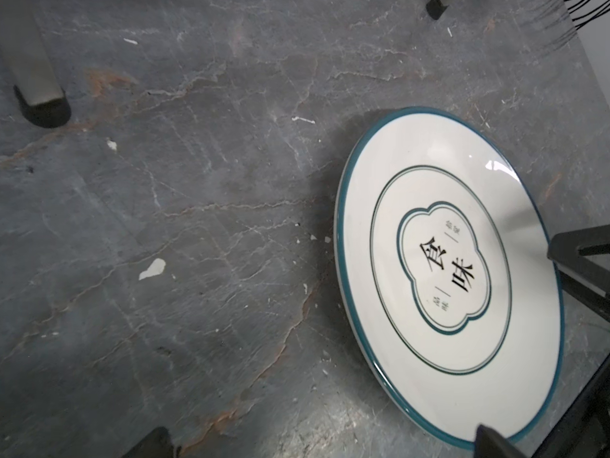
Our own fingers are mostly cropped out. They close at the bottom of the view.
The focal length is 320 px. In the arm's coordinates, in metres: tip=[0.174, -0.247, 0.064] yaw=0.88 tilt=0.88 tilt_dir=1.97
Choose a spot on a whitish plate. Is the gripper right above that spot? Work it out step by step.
Whitish plate: pixel (448, 279)
Going straight down, the gripper lands at: (256, 414)
Gap right in the picture ≈ 0.126 m
Gap up in the picture ≈ 0.069 m
Picture right, in the arm's axes = (cos(yaw), sin(yaw)) = (cos(0.88), sin(0.88)) = (0.637, 0.771)
Picture up, in the arm's axes = (-sin(yaw), cos(yaw)) = (-0.771, 0.637)
Move = gap right * picture right + gap up * picture up = 0.126 * (0.637, 0.771) + 0.069 * (-0.771, 0.637) = (0.027, 0.141) m
Goal = tip + move = (0.174, -0.247) + (0.027, 0.141) = (0.201, -0.106) m
Distance to move = sqrt(0.027^2 + 0.141^2) = 0.144 m
Lined up (within 0.02 m)? 0.144 >= 0.02, so no
